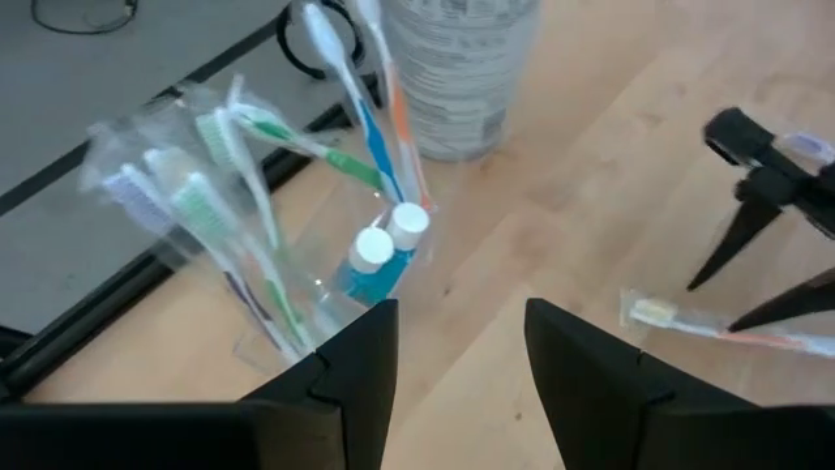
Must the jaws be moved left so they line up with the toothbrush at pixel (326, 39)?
yes
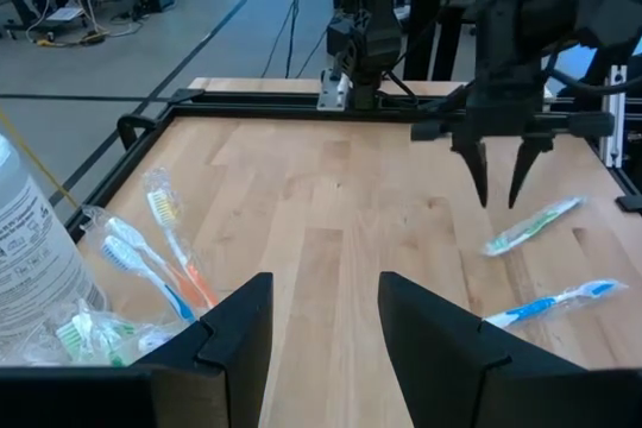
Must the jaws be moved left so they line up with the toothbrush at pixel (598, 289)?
no
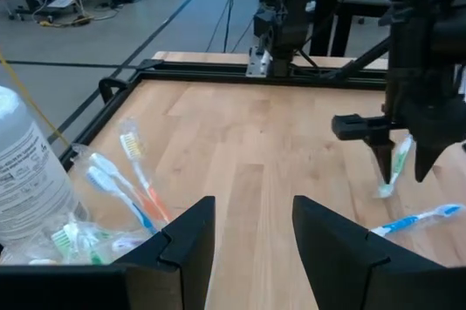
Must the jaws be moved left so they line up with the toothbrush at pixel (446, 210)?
no
